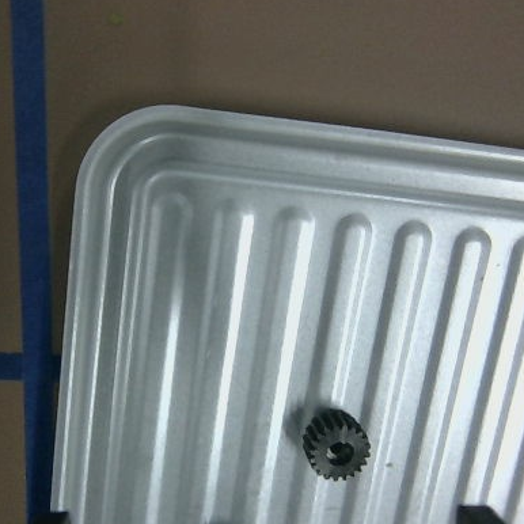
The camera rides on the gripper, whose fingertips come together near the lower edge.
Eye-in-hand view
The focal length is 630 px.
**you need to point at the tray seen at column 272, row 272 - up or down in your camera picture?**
Up

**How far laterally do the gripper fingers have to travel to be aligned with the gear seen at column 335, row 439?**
Right: 1.2 inches

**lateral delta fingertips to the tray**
Right: 0.3 inches

